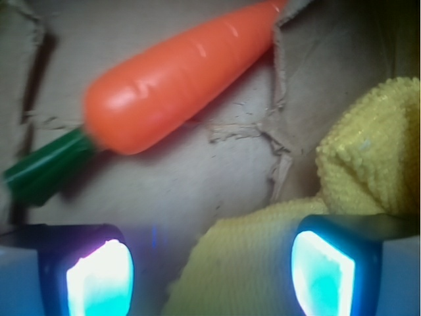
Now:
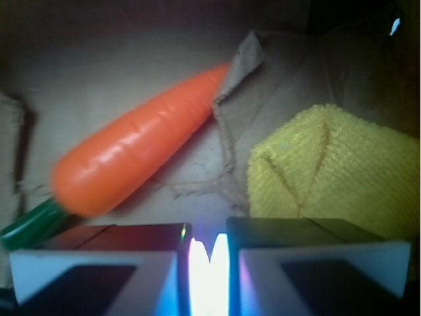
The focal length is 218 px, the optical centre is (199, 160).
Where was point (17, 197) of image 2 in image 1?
[25, 128]
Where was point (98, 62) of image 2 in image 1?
out of view
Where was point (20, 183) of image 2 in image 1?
[29, 113]
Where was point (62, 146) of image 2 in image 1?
[84, 74]
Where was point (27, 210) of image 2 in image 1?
[35, 145]
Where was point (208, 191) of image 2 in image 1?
[248, 134]
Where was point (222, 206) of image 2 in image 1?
[263, 152]
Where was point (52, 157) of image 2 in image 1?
[72, 85]
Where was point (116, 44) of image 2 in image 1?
out of view
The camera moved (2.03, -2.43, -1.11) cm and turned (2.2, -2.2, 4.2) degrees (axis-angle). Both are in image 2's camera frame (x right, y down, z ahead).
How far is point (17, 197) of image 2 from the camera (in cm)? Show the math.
In image 1: (25, 128)
Lens distortion: too large to triangulate
Depth ≈ 10.6 cm
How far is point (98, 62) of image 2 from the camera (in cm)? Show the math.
In image 1: out of view, so can't triangulate
Depth ≈ 11.1 cm
